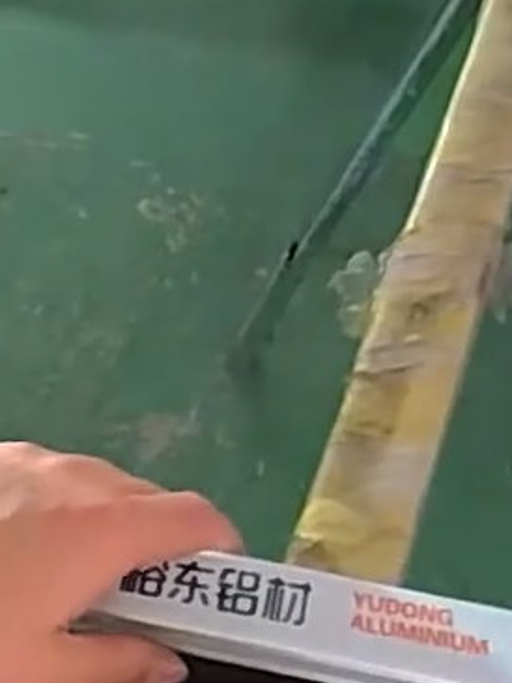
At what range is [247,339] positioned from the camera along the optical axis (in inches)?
54.64

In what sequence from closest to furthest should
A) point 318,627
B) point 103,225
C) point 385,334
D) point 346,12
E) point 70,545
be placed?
point 70,545 < point 318,627 < point 385,334 < point 103,225 < point 346,12

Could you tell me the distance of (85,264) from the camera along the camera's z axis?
1.601 m

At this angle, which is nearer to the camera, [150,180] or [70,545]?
[70,545]

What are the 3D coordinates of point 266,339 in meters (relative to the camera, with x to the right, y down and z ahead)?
(0.012, -0.002, 1.380)

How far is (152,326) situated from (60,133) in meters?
0.418

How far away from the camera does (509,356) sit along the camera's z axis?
1477mm

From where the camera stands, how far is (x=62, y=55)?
1872 mm

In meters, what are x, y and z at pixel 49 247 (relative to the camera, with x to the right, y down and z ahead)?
(-0.310, -0.140, 1.623)

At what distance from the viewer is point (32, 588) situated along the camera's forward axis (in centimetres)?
29.9

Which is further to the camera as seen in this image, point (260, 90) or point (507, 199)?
point (260, 90)

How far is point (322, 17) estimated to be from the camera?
1.881m

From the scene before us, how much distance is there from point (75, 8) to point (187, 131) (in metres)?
0.398

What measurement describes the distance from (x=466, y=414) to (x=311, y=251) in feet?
1.136

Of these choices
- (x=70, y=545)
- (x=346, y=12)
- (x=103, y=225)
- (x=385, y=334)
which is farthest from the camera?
(x=346, y=12)

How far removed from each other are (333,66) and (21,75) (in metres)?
0.521

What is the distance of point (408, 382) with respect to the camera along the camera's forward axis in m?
0.474

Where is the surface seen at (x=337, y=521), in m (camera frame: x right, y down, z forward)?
(0.032, 0.071, 0.429)

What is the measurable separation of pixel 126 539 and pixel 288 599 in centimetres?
6.0

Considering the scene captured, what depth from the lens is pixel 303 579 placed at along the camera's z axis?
1.142 ft

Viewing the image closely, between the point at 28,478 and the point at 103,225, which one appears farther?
the point at 103,225

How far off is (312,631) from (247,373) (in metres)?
1.048

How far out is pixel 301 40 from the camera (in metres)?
1.835
